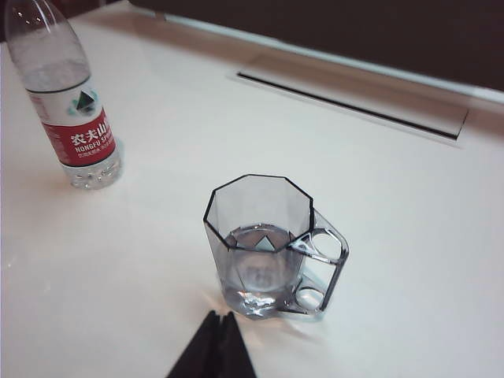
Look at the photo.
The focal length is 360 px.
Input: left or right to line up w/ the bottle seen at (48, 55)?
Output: Left
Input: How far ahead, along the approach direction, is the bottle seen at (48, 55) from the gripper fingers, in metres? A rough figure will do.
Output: 0.27 metres
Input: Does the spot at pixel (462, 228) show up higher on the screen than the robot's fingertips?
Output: Yes
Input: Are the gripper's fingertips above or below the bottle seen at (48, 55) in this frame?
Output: Below
